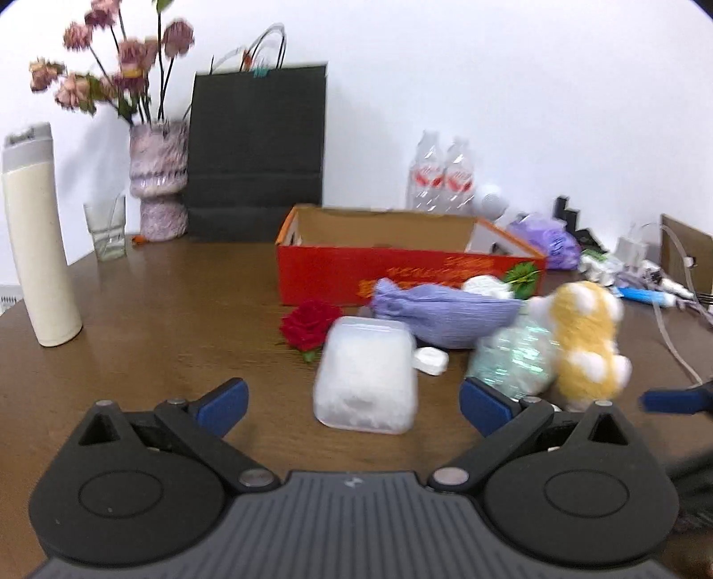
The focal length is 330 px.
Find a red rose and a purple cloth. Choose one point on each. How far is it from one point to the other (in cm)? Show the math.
Red rose: at (305, 328), depth: about 27.4 cm
Purple cloth: at (444, 316), depth: about 26.2 cm
Gap in the image plane: about 11.3 cm
Depth gap = 27.4 - 26.2 = 1.2 cm
Straight-line distance = sqrt(gap in the image plane^2 + depth gap^2) = sqrt(11.3^2 + 1.2^2) = 11.4 cm
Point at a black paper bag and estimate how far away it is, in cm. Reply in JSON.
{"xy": [256, 141], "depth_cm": 50.1}
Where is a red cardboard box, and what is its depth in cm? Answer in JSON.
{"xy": [333, 254], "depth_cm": 33.3}
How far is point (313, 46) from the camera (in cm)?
51.7
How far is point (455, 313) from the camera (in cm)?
25.7
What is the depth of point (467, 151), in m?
0.60
